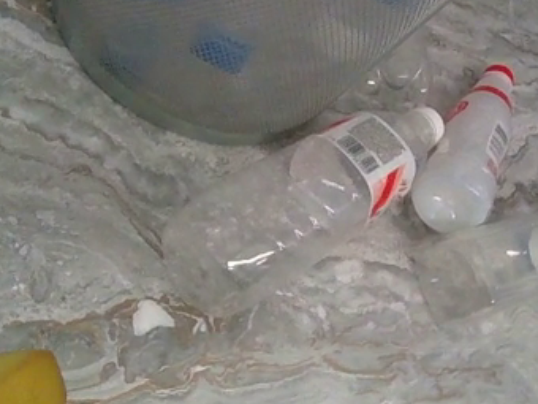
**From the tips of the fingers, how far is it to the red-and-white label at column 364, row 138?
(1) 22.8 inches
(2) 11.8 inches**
2

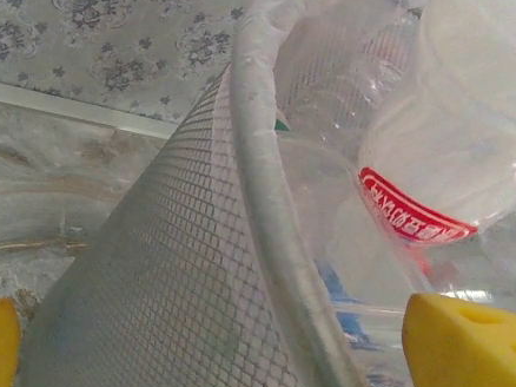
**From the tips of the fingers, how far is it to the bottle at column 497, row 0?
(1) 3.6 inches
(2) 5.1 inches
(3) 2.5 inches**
1

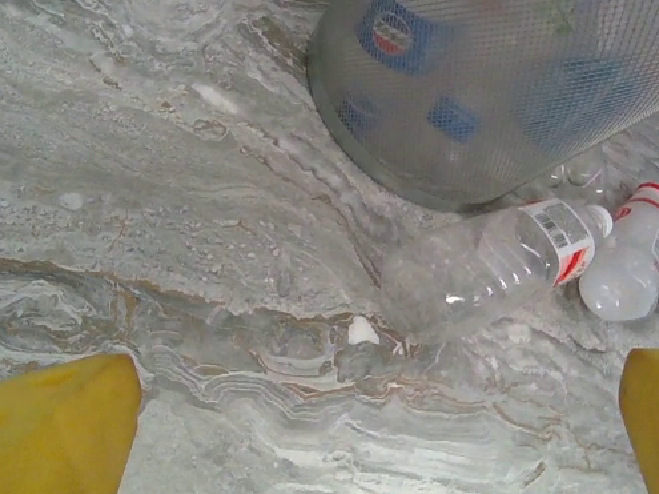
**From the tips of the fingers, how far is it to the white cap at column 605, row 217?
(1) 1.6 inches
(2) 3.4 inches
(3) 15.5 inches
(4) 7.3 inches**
3

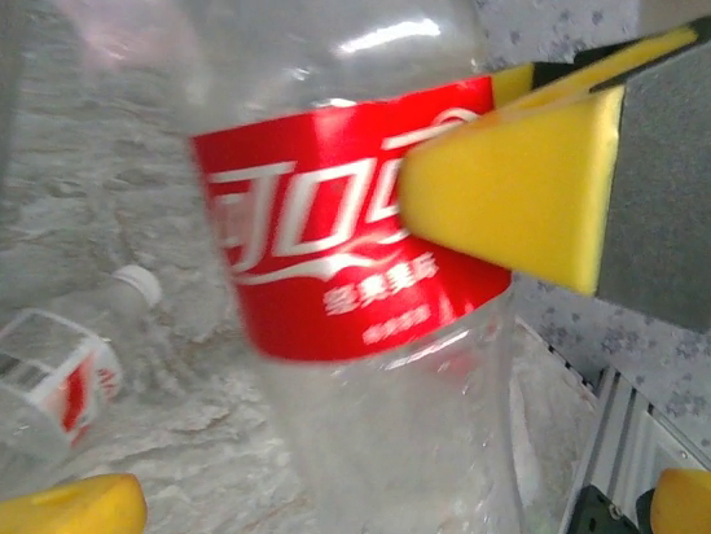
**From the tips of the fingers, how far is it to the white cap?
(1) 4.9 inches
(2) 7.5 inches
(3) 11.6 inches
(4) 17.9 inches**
3

